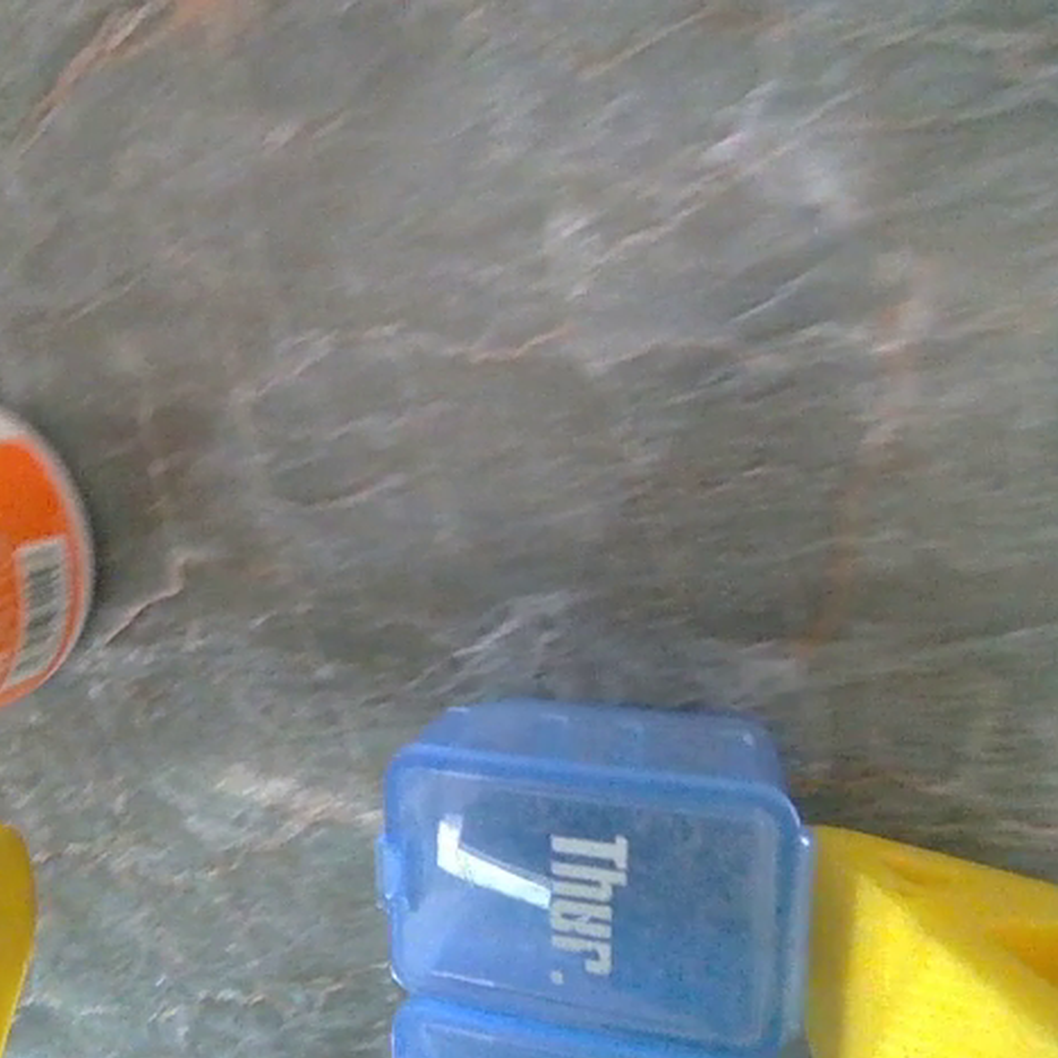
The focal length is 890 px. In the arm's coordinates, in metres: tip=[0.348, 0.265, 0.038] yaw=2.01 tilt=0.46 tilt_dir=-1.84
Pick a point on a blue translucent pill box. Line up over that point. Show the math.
Blue translucent pill box: at (596, 896)
Where the gripper would land: (404, 869)
Error right in the picture ≈ 0.020 m
Error up in the picture ≈ 0.004 m
Picture right, in the arm's axes = (cos(yaw), sin(yaw)) = (cos(2.01), sin(2.01)) = (-0.425, 0.905)
Picture up, in the arm's axes = (-sin(yaw), cos(yaw)) = (-0.905, -0.425)
Move = error right × picture right + error up × picture up = 0.020 × (-0.425, 0.905) + 0.004 × (-0.905, -0.425) = (-0.012, 0.016) m
Goal = tip + move = (0.348, 0.265) + (-0.012, 0.016) = (0.336, 0.281) m
Distance to move = √((-0.012)² + 0.016²) = 0.02000 m
Lined up before the move (within 0.02 m)? 0.02000 ≥ 0.02, so no
